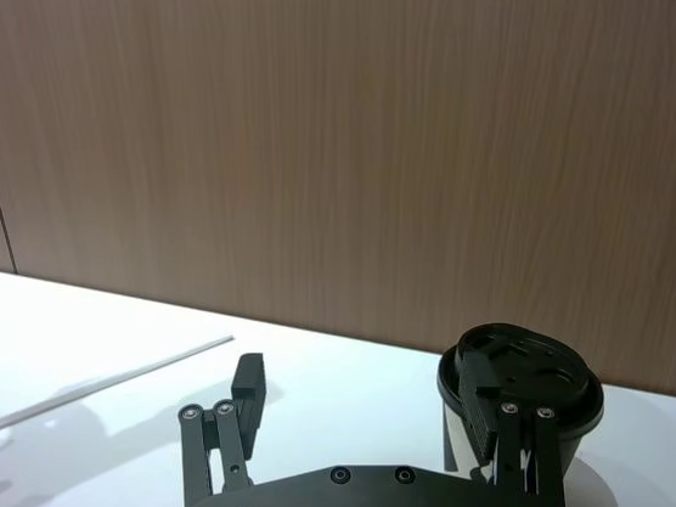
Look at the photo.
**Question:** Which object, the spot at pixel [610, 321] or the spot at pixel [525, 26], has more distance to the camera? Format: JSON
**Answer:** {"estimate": "spot at pixel [610, 321]"}

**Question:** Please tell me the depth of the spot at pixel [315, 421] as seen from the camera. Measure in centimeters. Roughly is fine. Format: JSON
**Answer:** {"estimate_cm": 38}

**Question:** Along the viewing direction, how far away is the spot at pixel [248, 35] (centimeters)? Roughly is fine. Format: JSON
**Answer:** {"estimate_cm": 42}

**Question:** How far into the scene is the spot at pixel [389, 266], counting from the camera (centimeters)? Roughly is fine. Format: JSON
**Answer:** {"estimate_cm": 46}

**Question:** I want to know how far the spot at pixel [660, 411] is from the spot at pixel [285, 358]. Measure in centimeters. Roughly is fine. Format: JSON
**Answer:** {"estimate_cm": 33}

